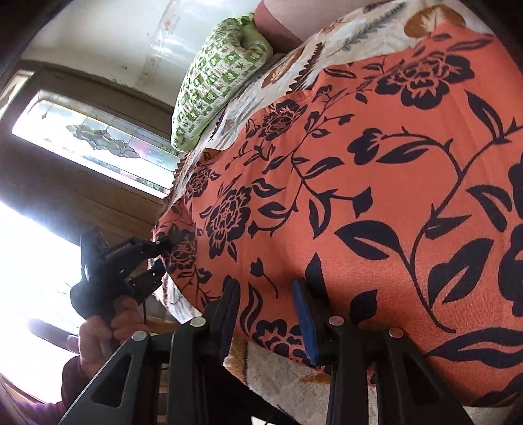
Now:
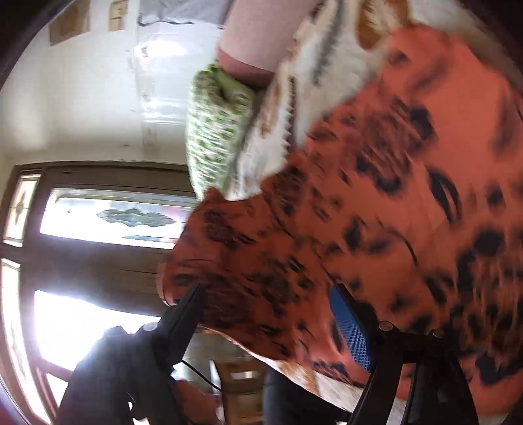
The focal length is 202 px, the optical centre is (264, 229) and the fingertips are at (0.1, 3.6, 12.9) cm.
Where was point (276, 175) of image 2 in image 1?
[267, 107]
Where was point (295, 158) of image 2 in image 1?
[297, 94]
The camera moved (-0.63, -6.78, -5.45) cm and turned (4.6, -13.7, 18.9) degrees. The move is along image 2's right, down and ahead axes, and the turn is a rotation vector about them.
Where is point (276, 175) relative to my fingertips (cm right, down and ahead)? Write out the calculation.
Match in image 1: (267, 107)
Lens distortion: too large to triangulate
Depth by eye: about 29.8 cm
Right of the camera: about 1.8 cm
Down from the camera: about -8.3 cm
From the fingertips = (right, down, depth) - fingertips = (1.8, -8.3, 29.8) - (0.1, 3.6, 12.9) = (1.7, -11.9, 16.9) cm
Between the fingers? no
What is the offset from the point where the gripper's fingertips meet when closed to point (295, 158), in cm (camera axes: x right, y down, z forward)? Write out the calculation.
Match in image 1: (297, 94)
Lens distortion: too large to triangulate
Depth by eye: about 26.0 cm
Right of the camera: about 4.2 cm
Down from the camera: about -9.7 cm
From the fingertips = (right, down, depth) - fingertips = (4.2, -9.7, 26.0) - (0.1, 3.6, 12.9) = (4.1, -13.3, 13.1) cm
Between the fingers? no
